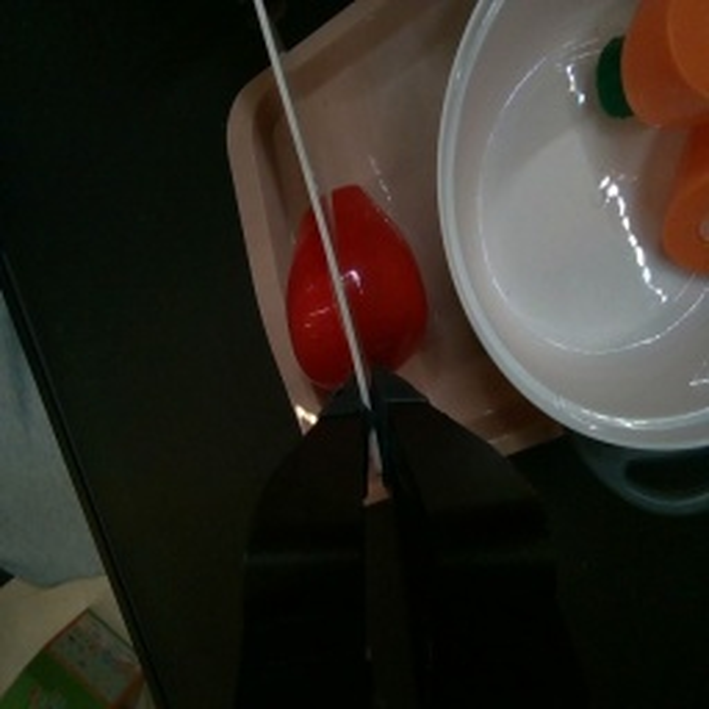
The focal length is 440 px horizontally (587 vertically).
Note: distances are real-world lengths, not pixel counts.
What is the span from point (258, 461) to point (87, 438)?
104 millimetres

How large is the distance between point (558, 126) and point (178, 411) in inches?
8.00

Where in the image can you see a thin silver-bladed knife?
(322, 231)

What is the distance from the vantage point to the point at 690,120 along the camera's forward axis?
144mm

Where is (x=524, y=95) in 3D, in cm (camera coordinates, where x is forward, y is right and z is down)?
(17.2, 6.7, -7.7)

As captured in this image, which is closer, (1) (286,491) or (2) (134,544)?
(1) (286,491)

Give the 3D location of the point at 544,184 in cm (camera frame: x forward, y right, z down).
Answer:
(17.7, 7.6, -5.1)

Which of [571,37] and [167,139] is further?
[167,139]

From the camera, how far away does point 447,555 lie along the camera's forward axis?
0.072m

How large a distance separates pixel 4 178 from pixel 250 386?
6.72 inches

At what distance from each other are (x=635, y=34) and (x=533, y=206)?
53 millimetres

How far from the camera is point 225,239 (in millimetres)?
213

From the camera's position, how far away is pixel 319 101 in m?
0.198

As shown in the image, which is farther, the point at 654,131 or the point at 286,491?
the point at 654,131

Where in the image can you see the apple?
(355, 281)

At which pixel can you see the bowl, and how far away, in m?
[555,250], 0.177 m

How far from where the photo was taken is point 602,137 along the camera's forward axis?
0.171 metres

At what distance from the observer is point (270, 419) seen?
215 mm

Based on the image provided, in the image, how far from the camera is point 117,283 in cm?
22.9

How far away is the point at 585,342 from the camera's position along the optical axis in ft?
0.577
